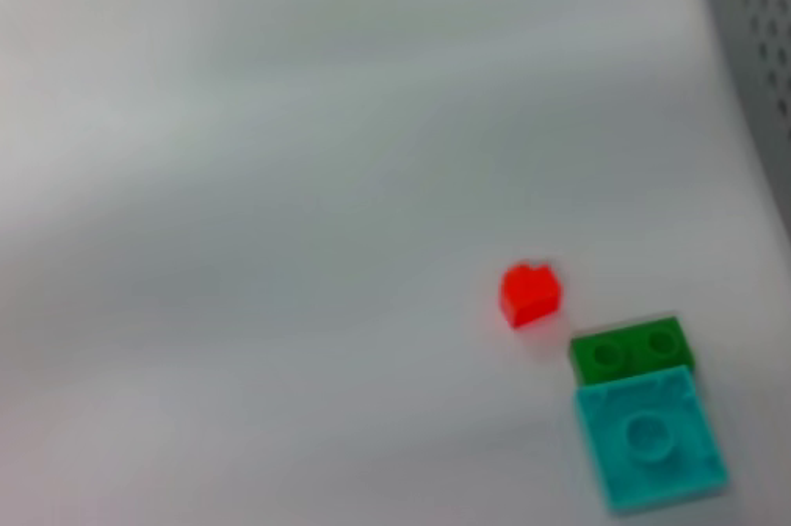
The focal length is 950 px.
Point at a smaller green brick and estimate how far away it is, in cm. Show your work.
Location: (630, 349)
Edges: (572, 359), (686, 342)
Size in pixels = sqrt((686 - 572)^2 + (359 - 342)^2) = 115 px
Physical size ≈ 3.2 cm
Distance from the camera = focal length * physical size / size in pixels = 950 * 3.2 / 115 = 26.4 cm
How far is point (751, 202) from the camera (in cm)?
30.3
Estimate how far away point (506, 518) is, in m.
0.262
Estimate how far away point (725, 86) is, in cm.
32.5
